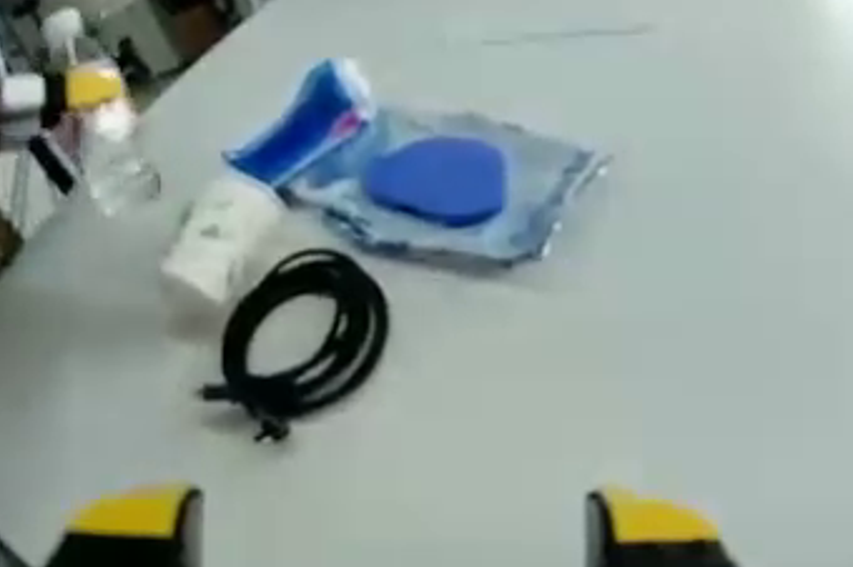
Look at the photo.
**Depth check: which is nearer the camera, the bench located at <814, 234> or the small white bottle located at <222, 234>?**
Of the small white bottle located at <222, 234> and the bench located at <814, 234>, the one nearer the lens is the bench.

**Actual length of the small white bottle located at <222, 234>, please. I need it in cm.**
The overall length of the small white bottle located at <222, 234> works out to 9.5cm.

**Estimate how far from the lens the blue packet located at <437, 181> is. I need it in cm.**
From the viewpoint of this photo, the blue packet located at <437, 181> is 34.1cm away.

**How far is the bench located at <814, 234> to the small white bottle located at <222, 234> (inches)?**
The estimated distance from the small white bottle located at <222, 234> to the bench located at <814, 234> is 13.9in.

